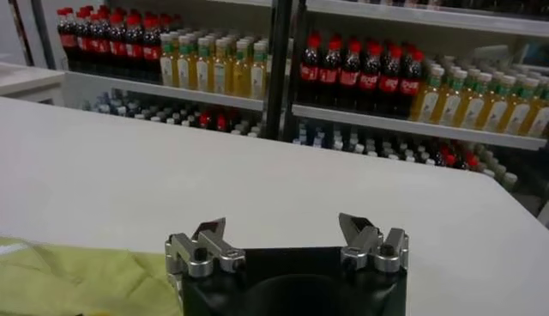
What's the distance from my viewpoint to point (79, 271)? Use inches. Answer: Roughly 10.8 in
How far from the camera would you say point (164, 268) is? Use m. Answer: Roughly 0.289 m
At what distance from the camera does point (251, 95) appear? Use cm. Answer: Roughly 107.2 cm
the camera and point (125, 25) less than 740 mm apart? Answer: No
